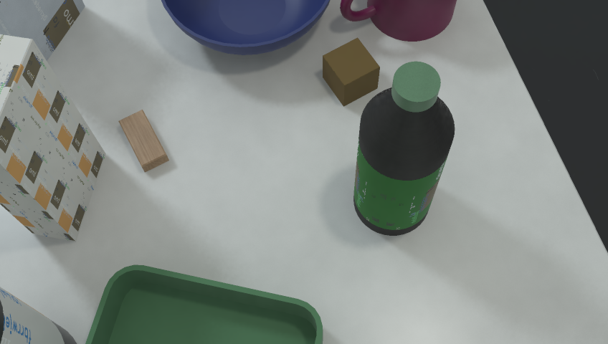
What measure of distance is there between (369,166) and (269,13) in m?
0.26

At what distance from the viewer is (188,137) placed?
0.67 metres

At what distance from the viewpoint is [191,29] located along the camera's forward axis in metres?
0.68

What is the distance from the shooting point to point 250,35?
0.70 meters

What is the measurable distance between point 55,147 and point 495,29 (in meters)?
0.43

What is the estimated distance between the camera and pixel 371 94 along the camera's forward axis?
2.225ft

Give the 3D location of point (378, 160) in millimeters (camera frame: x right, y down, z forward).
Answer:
(52, -8, 499)

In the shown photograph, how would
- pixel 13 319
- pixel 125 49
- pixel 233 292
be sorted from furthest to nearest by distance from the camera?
1. pixel 125 49
2. pixel 233 292
3. pixel 13 319

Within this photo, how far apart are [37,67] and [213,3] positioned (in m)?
0.25

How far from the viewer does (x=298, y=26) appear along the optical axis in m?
0.70

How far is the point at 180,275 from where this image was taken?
567 millimetres

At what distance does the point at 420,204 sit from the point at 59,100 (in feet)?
0.95

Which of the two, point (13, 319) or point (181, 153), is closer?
point (13, 319)

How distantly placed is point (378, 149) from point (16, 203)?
28.4 cm

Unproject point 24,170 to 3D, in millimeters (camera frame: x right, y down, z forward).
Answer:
(-200, -1, 513)

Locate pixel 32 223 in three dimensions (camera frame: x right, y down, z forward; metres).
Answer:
(-0.227, 0.043, 0.599)

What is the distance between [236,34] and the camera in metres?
0.70

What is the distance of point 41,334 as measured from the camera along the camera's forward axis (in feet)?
1.65

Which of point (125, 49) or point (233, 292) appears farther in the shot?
point (125, 49)

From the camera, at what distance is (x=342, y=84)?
2.107 ft

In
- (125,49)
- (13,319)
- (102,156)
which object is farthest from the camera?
(125,49)

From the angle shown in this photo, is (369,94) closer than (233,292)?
No

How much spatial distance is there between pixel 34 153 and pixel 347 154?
0.884 feet
